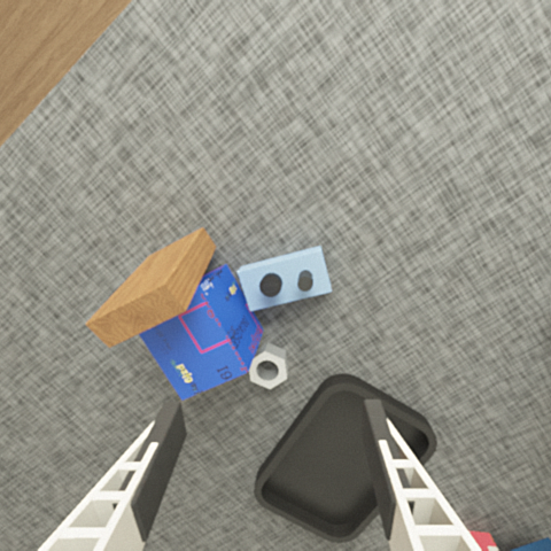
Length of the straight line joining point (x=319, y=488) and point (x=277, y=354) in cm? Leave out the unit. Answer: 16.2
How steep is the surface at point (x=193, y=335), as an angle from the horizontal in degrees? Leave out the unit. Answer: 0
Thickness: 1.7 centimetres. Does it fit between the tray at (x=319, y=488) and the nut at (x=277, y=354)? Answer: Yes.
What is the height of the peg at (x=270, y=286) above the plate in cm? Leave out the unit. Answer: 0.9
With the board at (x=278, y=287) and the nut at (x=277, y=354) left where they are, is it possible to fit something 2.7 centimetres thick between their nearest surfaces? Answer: Yes.
